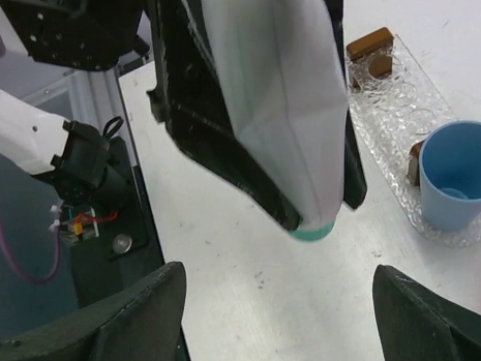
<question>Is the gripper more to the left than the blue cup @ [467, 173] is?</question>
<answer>yes</answer>
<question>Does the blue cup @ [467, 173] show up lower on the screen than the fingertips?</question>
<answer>no</answer>
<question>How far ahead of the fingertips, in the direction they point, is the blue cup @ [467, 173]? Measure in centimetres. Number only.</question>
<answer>26.3</answer>
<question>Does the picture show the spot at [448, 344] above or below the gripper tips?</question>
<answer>below</answer>
